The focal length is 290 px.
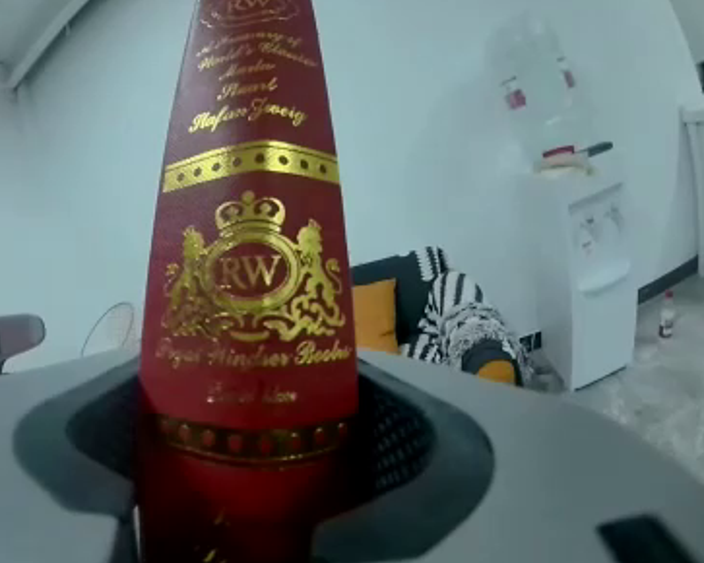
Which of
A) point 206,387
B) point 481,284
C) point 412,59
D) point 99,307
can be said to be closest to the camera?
point 206,387

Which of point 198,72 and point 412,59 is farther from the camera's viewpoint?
point 412,59

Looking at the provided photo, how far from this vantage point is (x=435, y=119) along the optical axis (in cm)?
105.3

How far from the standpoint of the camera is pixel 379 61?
3.214 feet

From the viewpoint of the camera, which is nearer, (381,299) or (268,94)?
(268,94)

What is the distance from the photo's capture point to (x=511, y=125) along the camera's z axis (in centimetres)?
103.9

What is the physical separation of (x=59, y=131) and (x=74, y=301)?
4.245ft

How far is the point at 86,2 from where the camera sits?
803 millimetres

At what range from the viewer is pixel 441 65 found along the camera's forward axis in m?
0.972

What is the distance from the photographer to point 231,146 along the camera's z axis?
74mm

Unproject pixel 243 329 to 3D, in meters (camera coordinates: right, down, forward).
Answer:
(-0.027, 0.013, 0.073)

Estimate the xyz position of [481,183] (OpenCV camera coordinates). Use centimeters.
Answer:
(52.5, -35.5, 113.0)

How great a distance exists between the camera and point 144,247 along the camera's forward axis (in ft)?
4.524

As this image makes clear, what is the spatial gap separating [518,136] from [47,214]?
292.8 cm

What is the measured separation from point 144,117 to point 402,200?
1.377 metres

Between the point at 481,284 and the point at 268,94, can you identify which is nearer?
the point at 268,94

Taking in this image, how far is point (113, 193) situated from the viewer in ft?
4.189

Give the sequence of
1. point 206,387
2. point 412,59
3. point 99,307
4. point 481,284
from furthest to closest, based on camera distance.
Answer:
point 99,307, point 481,284, point 412,59, point 206,387

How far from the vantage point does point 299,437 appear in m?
0.081

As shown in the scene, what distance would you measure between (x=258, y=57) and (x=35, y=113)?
8.883ft

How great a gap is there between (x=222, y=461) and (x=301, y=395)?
1.14 inches

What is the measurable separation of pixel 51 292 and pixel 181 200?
2557 mm

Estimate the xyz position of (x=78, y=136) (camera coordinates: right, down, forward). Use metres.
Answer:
(-1.693, -0.836, 1.159)
